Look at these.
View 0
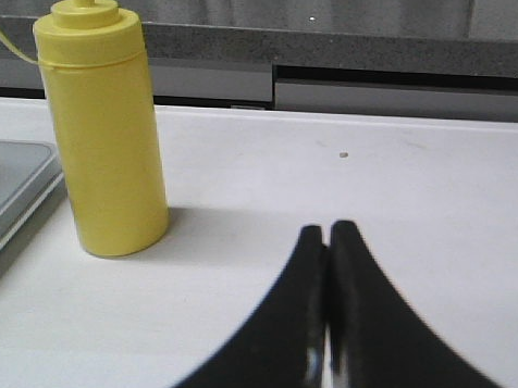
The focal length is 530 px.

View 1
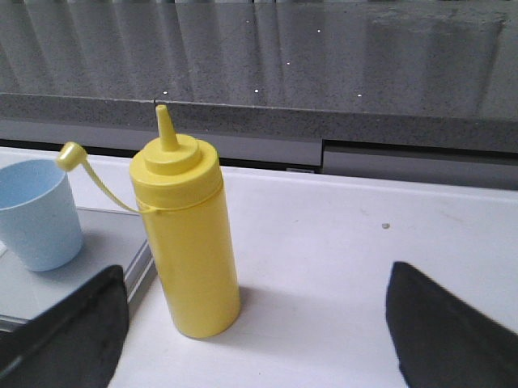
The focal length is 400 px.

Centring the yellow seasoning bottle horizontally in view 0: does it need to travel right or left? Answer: Right.
